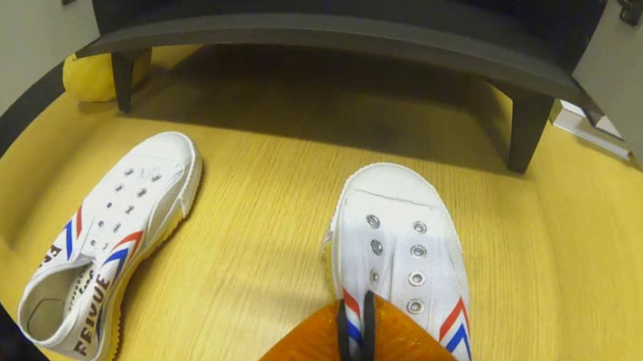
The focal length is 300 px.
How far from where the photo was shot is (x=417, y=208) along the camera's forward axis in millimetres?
164

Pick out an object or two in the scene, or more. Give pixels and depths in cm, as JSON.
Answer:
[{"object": "wooden table", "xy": [247, 232], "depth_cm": 20.0}, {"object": "white shoe", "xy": [400, 242], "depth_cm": 15.1}]

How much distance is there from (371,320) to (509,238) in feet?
0.500

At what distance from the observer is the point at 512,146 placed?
229mm

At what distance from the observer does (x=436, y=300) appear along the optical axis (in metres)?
0.128

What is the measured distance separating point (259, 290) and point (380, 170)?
119mm

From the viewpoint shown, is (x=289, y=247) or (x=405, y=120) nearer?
(x=289, y=247)

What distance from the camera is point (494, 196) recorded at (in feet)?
0.713

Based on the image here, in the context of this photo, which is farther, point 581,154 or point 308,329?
point 581,154

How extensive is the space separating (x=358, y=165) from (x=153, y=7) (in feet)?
1.132

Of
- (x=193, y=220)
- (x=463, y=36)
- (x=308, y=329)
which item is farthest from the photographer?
(x=193, y=220)

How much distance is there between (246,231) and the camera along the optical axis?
20.1 cm

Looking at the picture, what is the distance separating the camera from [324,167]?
0.778ft

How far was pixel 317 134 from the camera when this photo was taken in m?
0.262

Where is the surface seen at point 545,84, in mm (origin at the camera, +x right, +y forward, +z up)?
(146, 137, 75)

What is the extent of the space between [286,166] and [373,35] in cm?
13.5

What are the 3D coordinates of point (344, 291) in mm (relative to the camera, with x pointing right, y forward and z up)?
(10, 131, -62)

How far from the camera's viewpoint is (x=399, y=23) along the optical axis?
0.174 m
